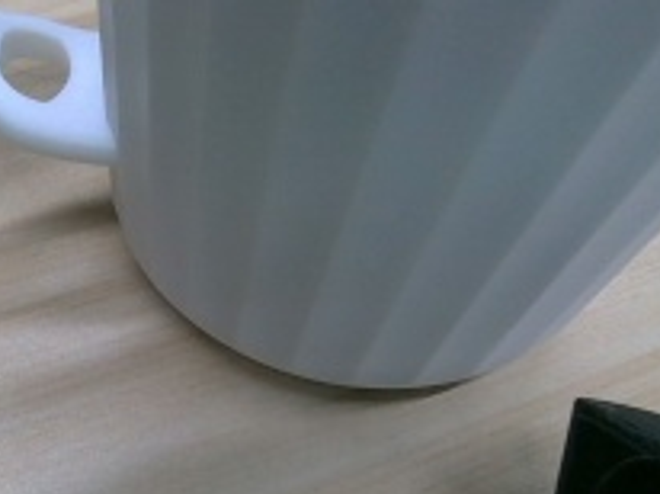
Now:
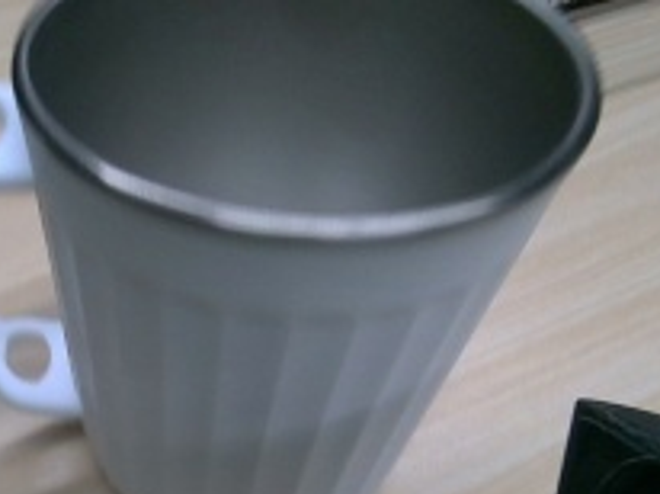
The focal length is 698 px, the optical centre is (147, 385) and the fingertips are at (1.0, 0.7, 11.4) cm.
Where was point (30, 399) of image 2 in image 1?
[35, 126]
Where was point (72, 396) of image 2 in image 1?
[100, 131]
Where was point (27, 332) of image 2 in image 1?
[36, 32]
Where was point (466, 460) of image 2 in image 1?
out of view
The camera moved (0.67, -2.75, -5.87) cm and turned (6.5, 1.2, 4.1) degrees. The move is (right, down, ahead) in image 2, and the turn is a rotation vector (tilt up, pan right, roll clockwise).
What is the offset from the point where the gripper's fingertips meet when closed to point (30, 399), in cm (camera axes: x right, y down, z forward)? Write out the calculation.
In image 1: (35, 126)
Lens distortion: small
Corrected for the turn = (35, 126) rotated by (-6.5, -1.2, -4.1) degrees = (9, 221)
Parallax in y = 221 - 399 = -178 px
Pixels from centre = 221 - 385 = -164 px
Depth = (focal length · move down - pixels from centre · move ahead) / parallax = (698 · (-2.75) - (-164) · (-5.87)) / (-178) = (-1919.5 - 962.68) / (-178) = -2882.18 / (-178) = 16.2 cm
Right of the camera = (x - centre x) · depth / focal length = (30 - 147) · 16.2 / 698 = -2.7 cm
Down from the camera = (y - centre y) · depth / focal length = (399 - 385) · 16.2 / 698 = 0.3 cm
From the fingertips = (right, down, depth) - fingertips = (-2.7, 0.3, 16.2) - (1.0, 0.7, 11.4) = (-3.7, -0.4, 4.8) cm
Between the fingers? no
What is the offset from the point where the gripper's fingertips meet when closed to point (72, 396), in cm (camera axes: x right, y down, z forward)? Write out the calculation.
In image 1: (100, 131)
Lens distortion: small
Corrected for the turn = (100, 131) rotated by (-6.5, -1.2, -4.1) degrees = (72, 221)
Parallax in y = 221 - 396 = -175 px
Pixels from centre = 221 - 385 = -164 px
Depth = (focal length · move down - pixels from centre · move ahead) / parallax = (698 · (-2.75) - (-164) · (-5.87)) / (-175) = (-1919.5 - 962.68) / (-175) = -2882.18 / (-175) = 16.5 cm
Right of the camera = (x - centre x) · depth / focal length = (72 - 147) · 16.5 / 698 = -1.8 cm
Down from the camera = (y - centre y) · depth / focal length = (396 - 385) · 16.5 / 698 = 0.3 cm
From the fingertips = (right, down, depth) - fingertips = (-1.8, 0.3, 16.5) - (1.0, 0.7, 11.4) = (-2.8, -0.4, 5.1) cm
Between the fingers? no
